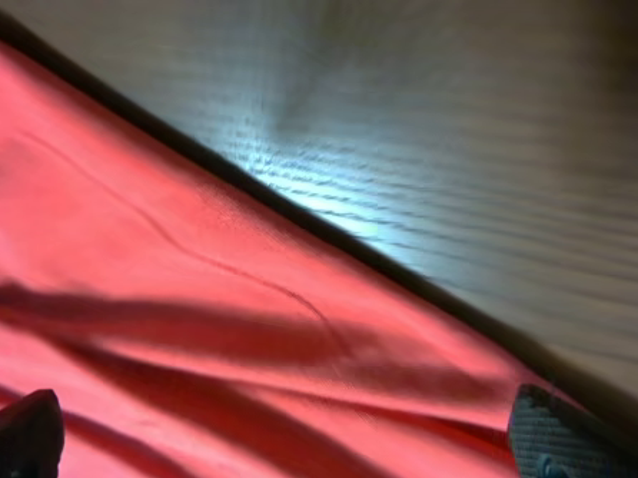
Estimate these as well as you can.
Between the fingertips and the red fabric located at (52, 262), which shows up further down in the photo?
The fingertips.
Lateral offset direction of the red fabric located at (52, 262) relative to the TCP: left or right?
Left.
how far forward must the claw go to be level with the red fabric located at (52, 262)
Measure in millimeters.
93 millimeters.
